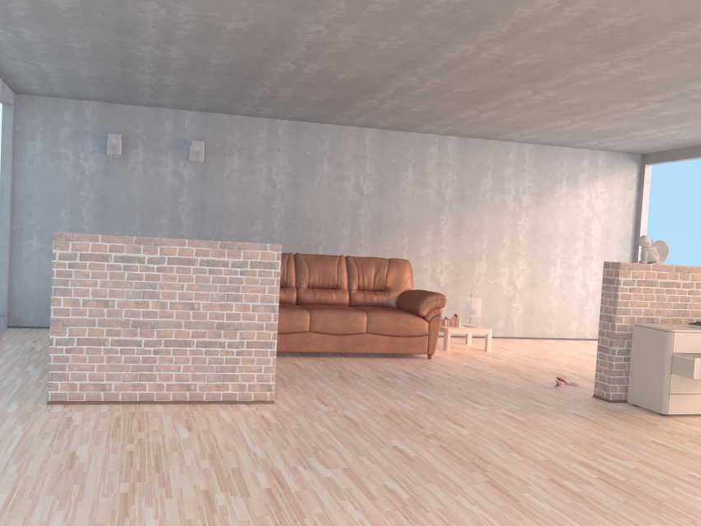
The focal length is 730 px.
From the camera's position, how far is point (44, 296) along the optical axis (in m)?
7.80

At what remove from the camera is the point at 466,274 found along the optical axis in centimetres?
917

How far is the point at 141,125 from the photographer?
8.02m

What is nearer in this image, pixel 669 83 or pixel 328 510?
pixel 328 510

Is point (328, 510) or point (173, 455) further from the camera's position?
point (173, 455)

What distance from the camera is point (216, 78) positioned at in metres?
6.44

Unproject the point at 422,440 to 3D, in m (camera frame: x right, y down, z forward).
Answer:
(0.40, 1.00, 4.12)

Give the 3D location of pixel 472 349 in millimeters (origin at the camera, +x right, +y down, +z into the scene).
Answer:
(1347, 957, 8131)

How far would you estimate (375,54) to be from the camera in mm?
5406

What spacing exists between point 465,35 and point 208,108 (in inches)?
154

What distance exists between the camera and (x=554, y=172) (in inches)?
372

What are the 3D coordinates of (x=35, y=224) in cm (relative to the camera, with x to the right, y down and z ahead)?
(-337, -41, 774)

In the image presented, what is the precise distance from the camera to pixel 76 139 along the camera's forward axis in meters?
7.84

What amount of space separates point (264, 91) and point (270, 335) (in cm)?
297

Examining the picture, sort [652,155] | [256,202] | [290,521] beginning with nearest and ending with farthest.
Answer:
[290,521], [256,202], [652,155]

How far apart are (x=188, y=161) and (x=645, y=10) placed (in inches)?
208

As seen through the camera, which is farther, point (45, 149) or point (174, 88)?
point (45, 149)

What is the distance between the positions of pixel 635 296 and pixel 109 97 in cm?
542

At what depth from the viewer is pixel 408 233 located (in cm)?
893

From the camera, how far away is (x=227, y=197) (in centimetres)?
831

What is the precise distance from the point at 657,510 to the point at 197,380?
2771mm

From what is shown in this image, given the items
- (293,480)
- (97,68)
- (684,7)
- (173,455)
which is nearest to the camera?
(293,480)

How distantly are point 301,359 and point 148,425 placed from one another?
2.75 metres
